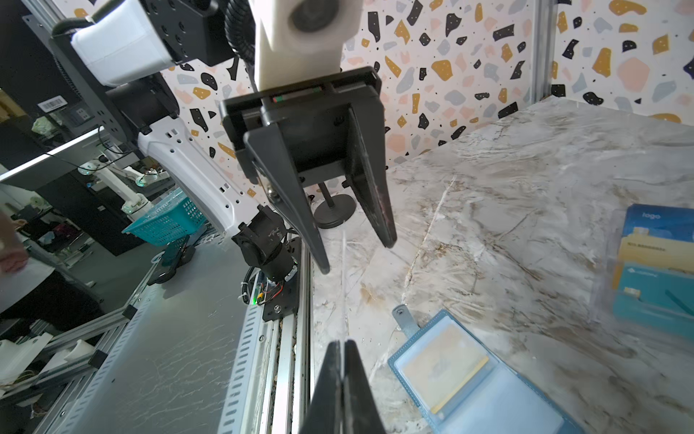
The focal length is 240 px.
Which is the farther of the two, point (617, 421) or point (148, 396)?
point (148, 396)

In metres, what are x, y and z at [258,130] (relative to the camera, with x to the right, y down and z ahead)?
(-0.045, -0.042, 0.130)

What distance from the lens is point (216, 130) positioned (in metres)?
0.666

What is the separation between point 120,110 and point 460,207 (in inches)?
22.21

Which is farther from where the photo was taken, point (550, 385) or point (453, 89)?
point (453, 89)

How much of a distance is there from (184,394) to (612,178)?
764 millimetres

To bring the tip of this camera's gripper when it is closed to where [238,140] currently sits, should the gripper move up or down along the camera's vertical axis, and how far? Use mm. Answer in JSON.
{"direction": "up", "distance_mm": 94}

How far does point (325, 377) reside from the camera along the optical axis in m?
0.073

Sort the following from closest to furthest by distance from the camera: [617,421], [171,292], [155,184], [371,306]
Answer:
[617,421], [371,306], [171,292], [155,184]

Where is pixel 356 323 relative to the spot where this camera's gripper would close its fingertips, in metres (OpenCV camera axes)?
(0.023, 0.108, 0.282)

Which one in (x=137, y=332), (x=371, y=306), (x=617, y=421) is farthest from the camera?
(x=137, y=332)

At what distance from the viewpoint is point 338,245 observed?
528 millimetres

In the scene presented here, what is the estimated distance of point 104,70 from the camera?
282 millimetres

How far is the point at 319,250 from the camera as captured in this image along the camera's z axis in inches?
4.95

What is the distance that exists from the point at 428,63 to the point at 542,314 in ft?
1.938

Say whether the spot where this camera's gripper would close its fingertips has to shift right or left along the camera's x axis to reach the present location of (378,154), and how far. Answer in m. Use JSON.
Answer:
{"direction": "right", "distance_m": 0.022}

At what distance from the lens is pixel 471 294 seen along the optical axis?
1.114 feet

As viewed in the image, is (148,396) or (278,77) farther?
(148,396)

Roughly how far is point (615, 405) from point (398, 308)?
0.670 feet

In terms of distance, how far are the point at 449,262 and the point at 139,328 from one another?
0.705 meters

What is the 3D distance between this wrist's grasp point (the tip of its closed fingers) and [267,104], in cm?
12.4

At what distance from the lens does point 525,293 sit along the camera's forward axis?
1.030 ft

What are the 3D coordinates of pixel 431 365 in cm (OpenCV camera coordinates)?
(10.7, 16.8, 28.8)

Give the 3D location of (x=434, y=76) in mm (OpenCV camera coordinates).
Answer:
(248, -345, 650)

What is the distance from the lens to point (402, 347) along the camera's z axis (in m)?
0.318

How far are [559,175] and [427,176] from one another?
0.239 metres

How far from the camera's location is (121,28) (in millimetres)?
228
